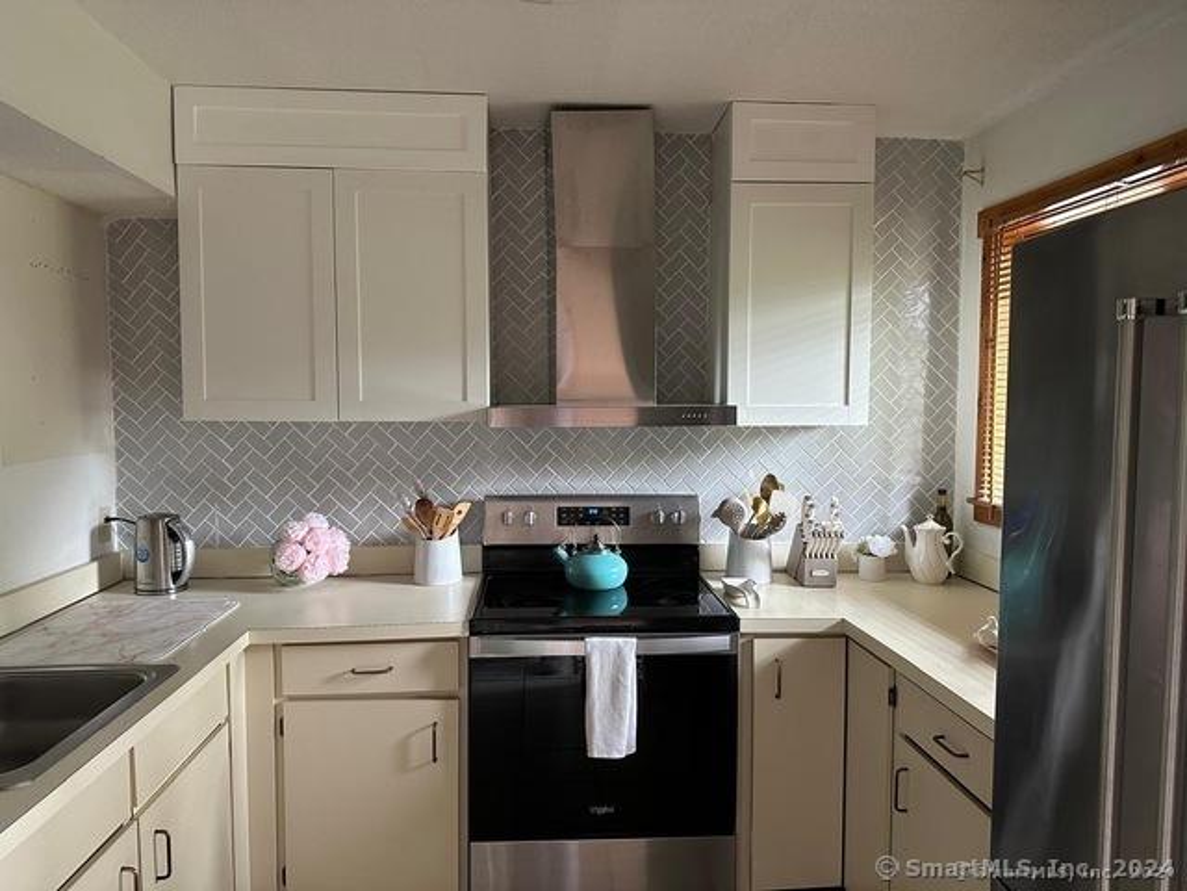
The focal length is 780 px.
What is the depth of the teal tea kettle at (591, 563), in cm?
232.6
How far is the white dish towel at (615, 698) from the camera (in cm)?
201.2
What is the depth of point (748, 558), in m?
2.44
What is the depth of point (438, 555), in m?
2.40
